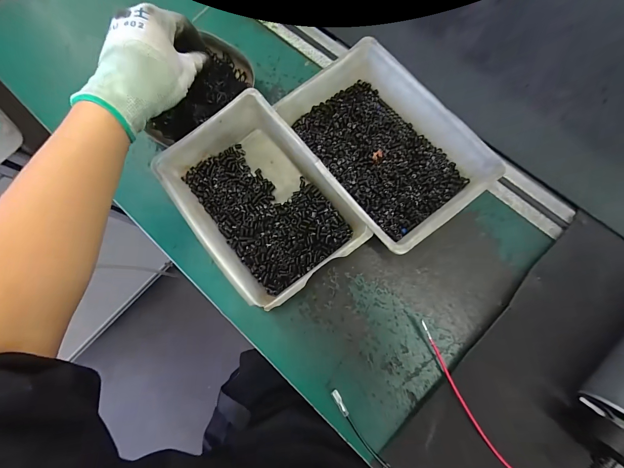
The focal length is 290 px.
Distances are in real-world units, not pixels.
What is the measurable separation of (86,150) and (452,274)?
0.363 metres

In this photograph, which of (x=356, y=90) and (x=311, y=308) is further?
(x=356, y=90)

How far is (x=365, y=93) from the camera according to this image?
0.355 metres

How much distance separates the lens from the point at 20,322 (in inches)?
8.24

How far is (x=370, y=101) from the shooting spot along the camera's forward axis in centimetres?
35.4

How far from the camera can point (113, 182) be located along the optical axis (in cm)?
27.2

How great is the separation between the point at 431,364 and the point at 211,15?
50.8 cm

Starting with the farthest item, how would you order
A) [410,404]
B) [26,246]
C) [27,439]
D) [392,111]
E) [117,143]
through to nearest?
[392,111], [410,404], [117,143], [26,246], [27,439]

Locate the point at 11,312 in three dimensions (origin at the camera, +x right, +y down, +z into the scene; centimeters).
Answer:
(-21.3, 5.5, 20.8)

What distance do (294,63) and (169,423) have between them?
3.832 ft

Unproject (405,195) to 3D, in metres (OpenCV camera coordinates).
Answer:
(0.101, -0.041, 0.317)

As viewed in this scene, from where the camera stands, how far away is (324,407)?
29.9cm

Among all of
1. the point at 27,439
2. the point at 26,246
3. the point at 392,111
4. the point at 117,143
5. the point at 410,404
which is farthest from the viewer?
the point at 392,111

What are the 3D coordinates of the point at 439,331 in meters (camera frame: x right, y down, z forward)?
(0.133, 0.102, 0.304)

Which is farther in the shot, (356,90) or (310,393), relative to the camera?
(356,90)

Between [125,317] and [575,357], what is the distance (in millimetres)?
1128

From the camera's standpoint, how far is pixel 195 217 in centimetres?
30.5

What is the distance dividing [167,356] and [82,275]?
0.915 meters

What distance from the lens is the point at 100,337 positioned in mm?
936

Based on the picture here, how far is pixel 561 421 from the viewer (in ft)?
0.877

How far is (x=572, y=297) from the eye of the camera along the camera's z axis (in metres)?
0.290

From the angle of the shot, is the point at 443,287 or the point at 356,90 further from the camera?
the point at 356,90

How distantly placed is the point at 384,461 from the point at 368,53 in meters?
0.422
